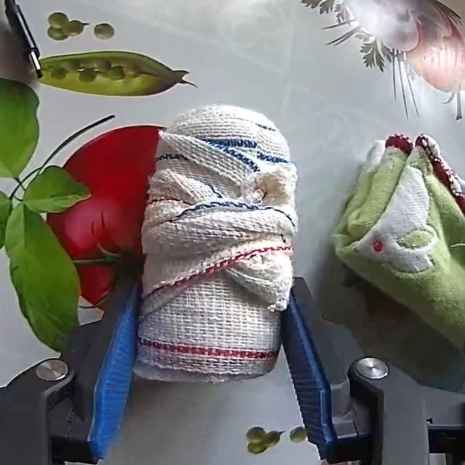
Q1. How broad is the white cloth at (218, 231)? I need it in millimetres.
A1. 38 mm

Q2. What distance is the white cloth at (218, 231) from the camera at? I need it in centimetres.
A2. 9.8 cm

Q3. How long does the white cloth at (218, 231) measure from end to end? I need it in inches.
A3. 2.8 in

